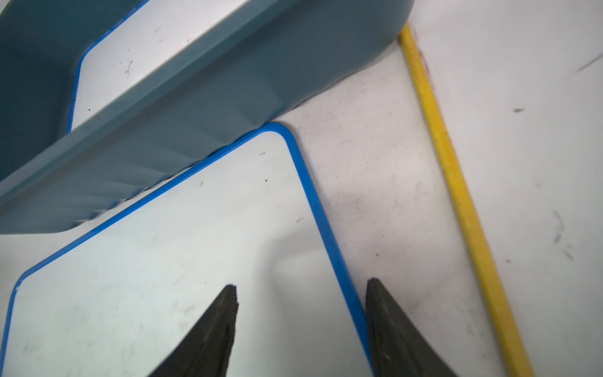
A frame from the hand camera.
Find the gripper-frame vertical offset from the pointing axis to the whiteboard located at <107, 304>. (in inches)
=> 2.1 in down
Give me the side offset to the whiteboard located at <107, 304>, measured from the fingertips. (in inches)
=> 5.4 in to the left
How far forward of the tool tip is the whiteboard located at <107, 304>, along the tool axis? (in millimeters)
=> 36 mm
